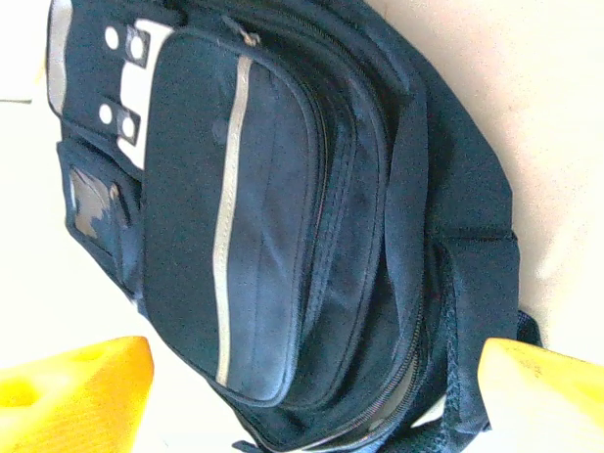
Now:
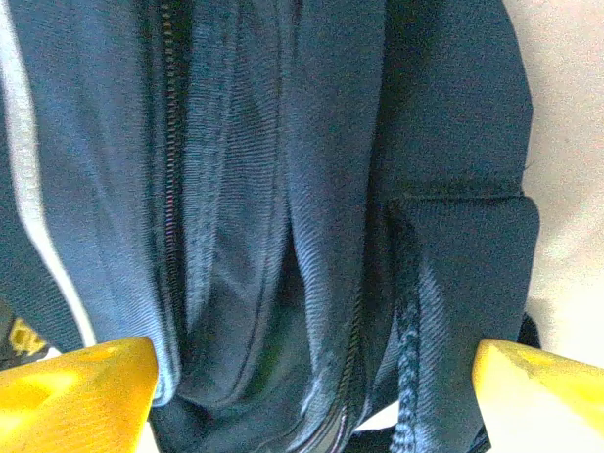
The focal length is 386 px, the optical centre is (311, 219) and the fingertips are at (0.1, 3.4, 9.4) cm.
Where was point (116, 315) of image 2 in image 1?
[254, 329]
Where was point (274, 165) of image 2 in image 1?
[374, 221]
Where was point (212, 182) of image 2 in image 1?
[332, 235]
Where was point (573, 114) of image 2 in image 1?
[532, 185]
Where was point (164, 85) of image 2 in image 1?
[322, 184]
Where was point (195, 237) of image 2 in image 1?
[318, 270]
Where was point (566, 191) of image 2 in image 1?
[539, 236]
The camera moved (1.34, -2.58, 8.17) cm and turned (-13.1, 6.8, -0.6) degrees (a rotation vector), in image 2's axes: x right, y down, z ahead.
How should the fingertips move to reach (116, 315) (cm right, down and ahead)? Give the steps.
In image 1: (254, 329)
Lens distortion: small
With the camera's turn undone = (254, 329) rotated by (13.1, -6.8, 0.6) degrees = (208, 239)
Shift in x = 208 - 116 = 92 px
Pixels from centre = 208 - 311 = -103 px
Depth = (focal length · move right - pixels from centre · move ahead) / shift = (386 · 1.34 - (-103) · 8.17) / 92 = (517.24 - (-841.51)) / 92 = 1358.75 / 92 = 14.8 cm
Right of the camera = (x - centre x) · depth / focal length = (116 - 311) · 14.8 / 386 = -7.5 cm
Down from the camera = (y - centre y) · depth / focal length = (315 - 219) · 14.8 / 386 = 3.7 cm
Offset = (right, down, depth) - fingertips = (-7.5, 3.7, 14.8) - (0.1, 3.4, 9.4) = (-7.6, 0.3, 5.4) cm
Is that point where the fingertips would close? no
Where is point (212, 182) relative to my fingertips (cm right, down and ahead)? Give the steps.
In image 1: (332, 235)
Lens distortion: small
With the camera's turn undone = (332, 235) rotated by (13.1, -6.8, 0.6) degrees = (286, 146)
Shift in x = 286 - 212 = 74 px
Pixels from centre = 286 - 311 = -25 px
Depth = (focal length · move right - pixels from centre · move ahead) / shift = (386 · 1.34 - (-25) · 8.17) / 74 = (517.24 - (-204.25)) / 74 = 721.49 / 74 = 9.7 cm
Right of the camera = (x - centre x) · depth / focal length = (212 - 311) · 9.7 / 386 = -2.5 cm
Down from the camera = (y - centre y) · depth / focal length = (182 - 219) · 9.7 / 386 = -0.9 cm
Offset = (right, down, depth) - fingertips = (-2.5, -0.9, 9.7) - (0.1, 3.4, 9.4) = (-2.6, -4.3, 0.3) cm
Is that point where the fingertips would close? no
